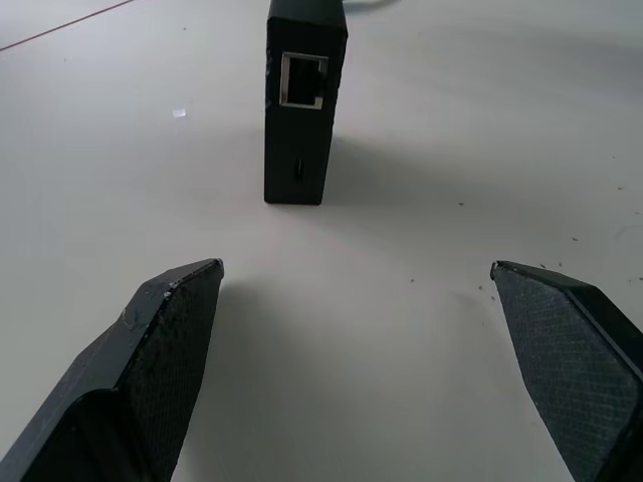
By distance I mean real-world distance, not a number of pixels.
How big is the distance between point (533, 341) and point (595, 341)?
19mm

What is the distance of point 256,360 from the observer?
95mm

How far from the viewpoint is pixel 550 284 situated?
77 millimetres

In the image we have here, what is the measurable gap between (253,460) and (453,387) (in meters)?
0.049

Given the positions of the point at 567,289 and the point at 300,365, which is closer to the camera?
the point at 567,289

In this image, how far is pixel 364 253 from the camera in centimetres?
12.1

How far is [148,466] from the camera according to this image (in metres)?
0.063

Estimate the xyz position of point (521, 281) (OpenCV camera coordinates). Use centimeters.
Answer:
(4.5, 0.9, 8.8)

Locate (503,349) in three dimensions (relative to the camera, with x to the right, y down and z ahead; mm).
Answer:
(46, 27, 99)

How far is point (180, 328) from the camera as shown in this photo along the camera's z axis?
0.242 feet

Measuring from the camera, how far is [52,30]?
0.200 meters

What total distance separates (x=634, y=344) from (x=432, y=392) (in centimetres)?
4.4

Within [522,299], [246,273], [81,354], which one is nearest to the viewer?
[81,354]

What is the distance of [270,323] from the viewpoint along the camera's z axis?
10.2 centimetres

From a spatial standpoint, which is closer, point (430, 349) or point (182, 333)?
point (182, 333)

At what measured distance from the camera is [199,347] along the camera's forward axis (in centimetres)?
8.2

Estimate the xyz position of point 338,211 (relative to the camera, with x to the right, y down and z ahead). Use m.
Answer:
(0.005, -0.010, 0.132)

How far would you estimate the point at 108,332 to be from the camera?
65 millimetres

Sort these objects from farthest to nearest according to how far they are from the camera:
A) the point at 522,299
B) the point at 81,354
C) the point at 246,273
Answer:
the point at 246,273
the point at 522,299
the point at 81,354

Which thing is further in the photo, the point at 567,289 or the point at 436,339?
the point at 436,339

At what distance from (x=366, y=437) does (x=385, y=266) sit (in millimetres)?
48

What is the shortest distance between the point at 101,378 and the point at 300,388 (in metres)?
0.045

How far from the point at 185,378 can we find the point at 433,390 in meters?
0.057
